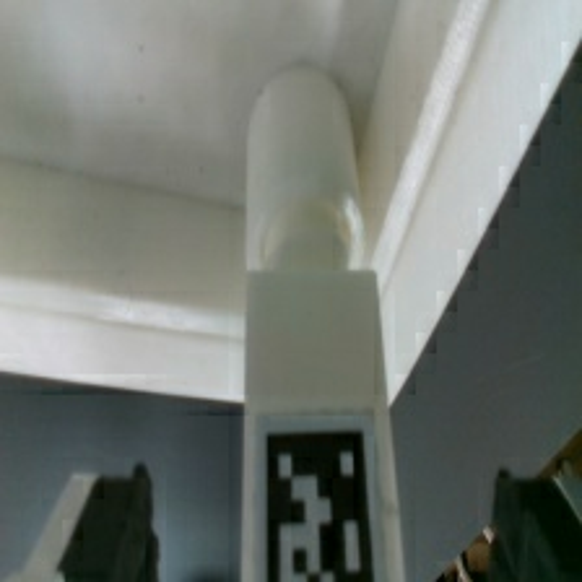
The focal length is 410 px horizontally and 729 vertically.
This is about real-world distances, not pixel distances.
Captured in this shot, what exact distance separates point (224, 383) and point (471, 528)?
240 millimetres

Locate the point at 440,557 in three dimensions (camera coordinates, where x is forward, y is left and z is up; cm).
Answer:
(32.7, -11.5, -12.1)

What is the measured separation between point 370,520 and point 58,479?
207mm

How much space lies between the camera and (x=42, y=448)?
0.208 m

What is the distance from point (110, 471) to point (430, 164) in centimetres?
19.6

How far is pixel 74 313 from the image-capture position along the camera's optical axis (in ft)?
0.385

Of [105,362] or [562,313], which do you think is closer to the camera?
[105,362]

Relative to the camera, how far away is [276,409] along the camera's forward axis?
0.085m

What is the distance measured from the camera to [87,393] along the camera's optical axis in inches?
7.41

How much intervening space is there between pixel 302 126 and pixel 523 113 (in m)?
0.052

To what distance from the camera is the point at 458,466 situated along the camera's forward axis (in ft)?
0.827

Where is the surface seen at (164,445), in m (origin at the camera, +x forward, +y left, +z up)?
(0.215, 0.068, -0.047)

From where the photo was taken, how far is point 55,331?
120 millimetres

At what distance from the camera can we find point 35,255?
113 millimetres

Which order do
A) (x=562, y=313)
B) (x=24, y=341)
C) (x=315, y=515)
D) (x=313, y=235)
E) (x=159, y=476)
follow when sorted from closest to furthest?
(x=315, y=515)
(x=313, y=235)
(x=24, y=341)
(x=562, y=313)
(x=159, y=476)

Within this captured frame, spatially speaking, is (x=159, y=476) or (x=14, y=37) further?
(x=159, y=476)

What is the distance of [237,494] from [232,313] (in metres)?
0.143

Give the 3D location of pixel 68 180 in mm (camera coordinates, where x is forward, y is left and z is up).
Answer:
(125, 68, 18)

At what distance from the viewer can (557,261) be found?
169 millimetres

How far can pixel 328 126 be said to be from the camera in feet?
0.359

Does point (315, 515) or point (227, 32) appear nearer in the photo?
point (315, 515)

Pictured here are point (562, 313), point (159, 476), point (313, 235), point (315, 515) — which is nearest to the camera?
point (315, 515)
